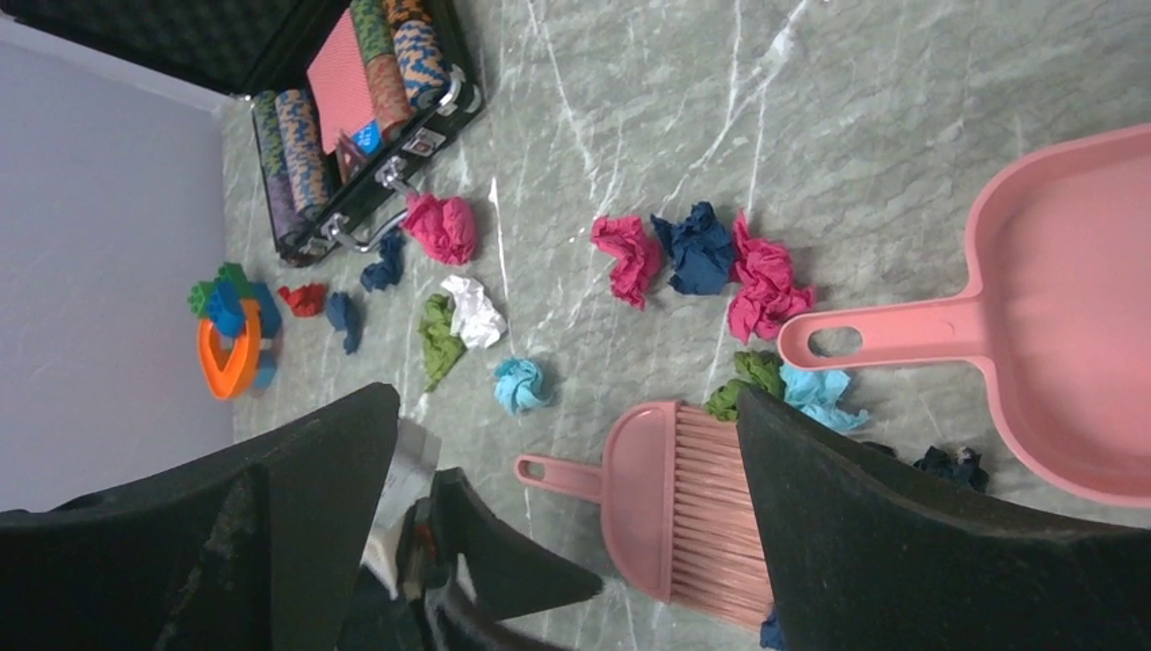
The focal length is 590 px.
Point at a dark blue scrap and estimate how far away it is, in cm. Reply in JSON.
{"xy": [696, 244], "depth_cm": 33.5}
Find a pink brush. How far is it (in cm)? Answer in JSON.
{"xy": [665, 488], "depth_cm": 35.5}
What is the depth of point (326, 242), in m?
0.58
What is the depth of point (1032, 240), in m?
0.25
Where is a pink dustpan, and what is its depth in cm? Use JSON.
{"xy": [1044, 322], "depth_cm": 25.0}
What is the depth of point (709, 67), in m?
0.35
